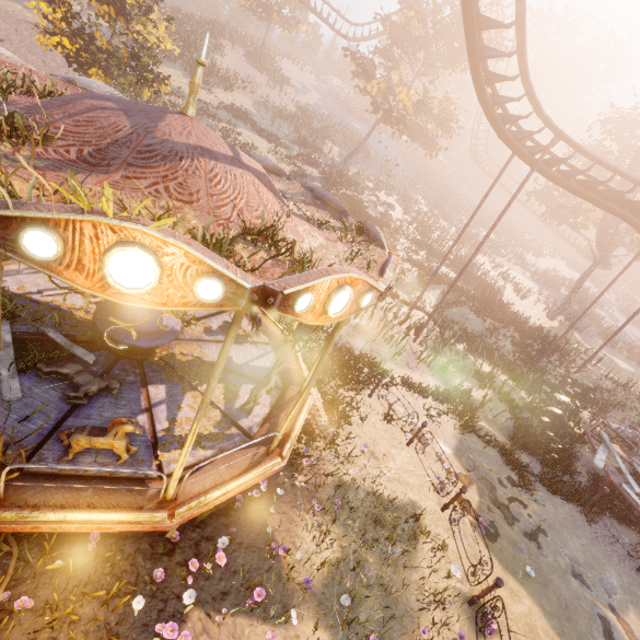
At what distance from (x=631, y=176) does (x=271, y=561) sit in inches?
664

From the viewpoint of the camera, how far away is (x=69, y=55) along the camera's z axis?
14.3 meters

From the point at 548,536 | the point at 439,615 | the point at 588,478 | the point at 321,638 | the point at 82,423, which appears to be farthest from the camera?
the point at 588,478

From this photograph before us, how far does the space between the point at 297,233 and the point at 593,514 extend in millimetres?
13173

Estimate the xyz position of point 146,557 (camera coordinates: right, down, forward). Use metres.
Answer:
(-2.58, 3.51, 5.03)

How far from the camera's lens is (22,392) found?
204 inches

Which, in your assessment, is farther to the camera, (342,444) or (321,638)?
(342,444)

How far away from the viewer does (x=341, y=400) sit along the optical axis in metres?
10.9

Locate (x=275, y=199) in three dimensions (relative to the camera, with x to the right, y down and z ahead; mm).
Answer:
(-728, -1921, 5629)

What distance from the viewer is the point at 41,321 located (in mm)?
6360

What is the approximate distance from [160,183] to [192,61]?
4298 centimetres

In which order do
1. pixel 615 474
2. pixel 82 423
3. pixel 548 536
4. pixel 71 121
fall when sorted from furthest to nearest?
pixel 615 474, pixel 548 536, pixel 82 423, pixel 71 121

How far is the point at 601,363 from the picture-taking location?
29024mm

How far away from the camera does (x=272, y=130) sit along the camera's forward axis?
35.0 metres

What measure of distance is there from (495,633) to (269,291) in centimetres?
813

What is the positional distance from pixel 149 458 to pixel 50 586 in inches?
69.9

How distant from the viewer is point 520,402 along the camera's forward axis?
627 inches

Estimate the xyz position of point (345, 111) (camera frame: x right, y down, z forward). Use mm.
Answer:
(3802, -32393, 55207)

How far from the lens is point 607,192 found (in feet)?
46.9

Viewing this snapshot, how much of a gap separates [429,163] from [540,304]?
117 feet

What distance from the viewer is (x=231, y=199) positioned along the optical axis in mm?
4675

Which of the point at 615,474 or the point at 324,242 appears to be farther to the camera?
the point at 615,474

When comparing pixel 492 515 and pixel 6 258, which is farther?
pixel 492 515
